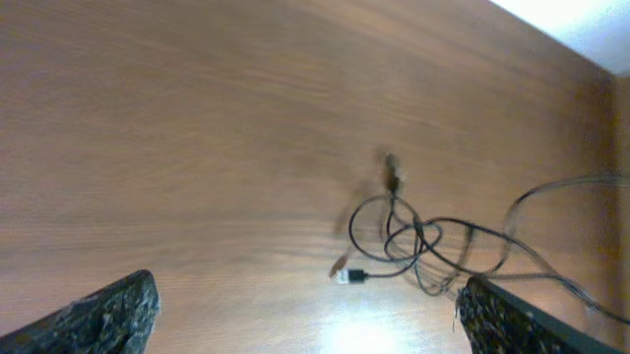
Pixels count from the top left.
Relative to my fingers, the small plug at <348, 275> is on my right.
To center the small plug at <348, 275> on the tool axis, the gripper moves 3.7 centimetres right and 18.3 centimetres down.
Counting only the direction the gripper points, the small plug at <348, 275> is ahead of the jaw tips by 20.1 centimetres.
